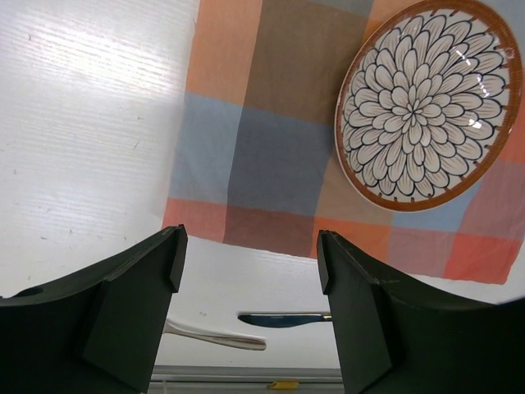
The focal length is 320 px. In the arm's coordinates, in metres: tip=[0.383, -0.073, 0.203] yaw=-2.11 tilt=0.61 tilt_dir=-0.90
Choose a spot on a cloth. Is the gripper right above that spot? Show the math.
Cloth: pixel (259, 182)
Where the gripper would land: (214, 160)
Offset right in the picture ≈ 0.046 m
Offset up in the picture ≈ -0.026 m
Picture right, in the arm's axes = (cos(yaw), sin(yaw)) = (cos(-2.11), sin(-2.11)) = (-0.513, -0.858)
Picture up, in the arm's axes = (-sin(yaw), cos(yaw)) = (0.858, -0.513)
Move = offset right × picture right + offset up × picture up = 0.046 × (-0.513, -0.858) + (-0.026) × (0.858, -0.513) = (-0.046, -0.026) m
New position = tip + move = (0.383, -0.073) + (-0.046, -0.026) = (0.337, -0.099) m
Length of the move = √((-0.046)² + (-0.026)²) = 0.053 m
Lined up (within 0.02 m)? 0.053 ≥ 0.02, so no
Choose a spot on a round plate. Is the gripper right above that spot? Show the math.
Round plate: pixel (429, 100)
Where the gripper would land: (214, 160)
Offset right in the picture ≈ 0.228 m
Offset up in the picture ≈ 0.057 m
Picture right, in the arm's axes = (cos(yaw), sin(yaw)) = (cos(-2.11), sin(-2.11)) = (-0.513, -0.858)
Picture up, in the arm's axes = (-sin(yaw), cos(yaw)) = (0.858, -0.513)
Move = offset right × picture right + offset up × picture up = 0.228 × (-0.513, -0.858) + 0.057 × (0.858, -0.513) = (-0.068, -0.225) m
New position = tip + move = (0.383, -0.073) + (-0.068, -0.225) = (0.315, -0.298) m
Length of the move = √((-0.068)² + (-0.225)²) = 0.235 m
Lined up (within 0.02 m)? 0.235 ≥ 0.02, so no
